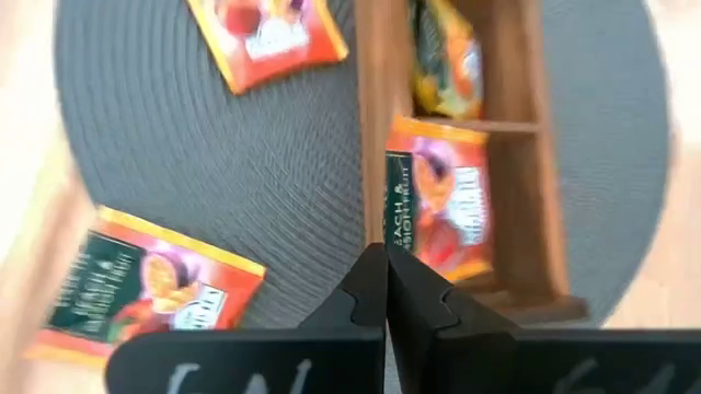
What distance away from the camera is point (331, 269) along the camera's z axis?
0.178 metres

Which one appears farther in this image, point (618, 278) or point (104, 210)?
point (618, 278)

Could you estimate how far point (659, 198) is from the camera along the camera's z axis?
0.245 m

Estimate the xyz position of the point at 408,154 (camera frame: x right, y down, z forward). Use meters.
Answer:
(0.022, -0.019, 0.146)

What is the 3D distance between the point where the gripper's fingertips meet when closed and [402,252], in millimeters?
13

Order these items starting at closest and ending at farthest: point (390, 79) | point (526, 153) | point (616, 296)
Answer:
1. point (390, 79)
2. point (526, 153)
3. point (616, 296)

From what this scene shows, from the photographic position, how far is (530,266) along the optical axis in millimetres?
169

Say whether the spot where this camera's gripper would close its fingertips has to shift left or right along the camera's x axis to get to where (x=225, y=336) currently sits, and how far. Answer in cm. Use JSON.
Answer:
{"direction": "left", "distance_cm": 2.3}

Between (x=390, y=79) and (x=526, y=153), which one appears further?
(x=526, y=153)

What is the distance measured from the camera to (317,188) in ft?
0.593

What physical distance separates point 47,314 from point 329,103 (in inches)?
6.22

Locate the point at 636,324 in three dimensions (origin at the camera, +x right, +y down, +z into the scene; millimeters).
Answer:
(185, 81, 229)

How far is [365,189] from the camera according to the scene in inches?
7.30

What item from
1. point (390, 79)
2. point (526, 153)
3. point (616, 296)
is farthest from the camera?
point (616, 296)

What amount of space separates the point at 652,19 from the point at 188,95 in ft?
1.072

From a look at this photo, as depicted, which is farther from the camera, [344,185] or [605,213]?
[605,213]

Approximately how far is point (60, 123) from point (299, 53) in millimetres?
113

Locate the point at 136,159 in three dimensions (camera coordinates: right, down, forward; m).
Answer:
(-0.099, -0.019, 0.161)

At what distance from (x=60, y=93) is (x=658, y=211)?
1.173 ft

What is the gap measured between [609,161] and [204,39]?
0.850ft

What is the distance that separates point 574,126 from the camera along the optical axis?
23.1 cm

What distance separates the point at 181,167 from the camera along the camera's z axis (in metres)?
0.165

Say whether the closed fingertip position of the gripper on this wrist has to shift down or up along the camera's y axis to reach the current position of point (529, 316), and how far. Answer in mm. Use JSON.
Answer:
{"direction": "down", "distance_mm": 27}

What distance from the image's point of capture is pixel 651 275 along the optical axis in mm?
236

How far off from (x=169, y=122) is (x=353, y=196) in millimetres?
95

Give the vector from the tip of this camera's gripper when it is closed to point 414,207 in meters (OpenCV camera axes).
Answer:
(0.015, -0.016, 0.035)

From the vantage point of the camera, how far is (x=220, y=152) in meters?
0.171
